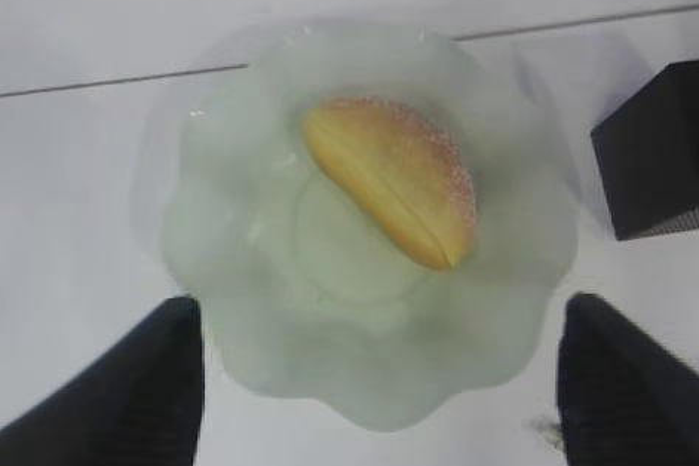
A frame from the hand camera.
Q1. How much more must the gripper move forward for its fingers to be level with the bread? I need it in mm. A rough figure will do. Leave out the unit.
A1. 262

Q2. Left/right offset of the bread with respect to the end effector? I need it in mm. A rough figure will do. Leave out the unit. Positive means left.
A2. -14

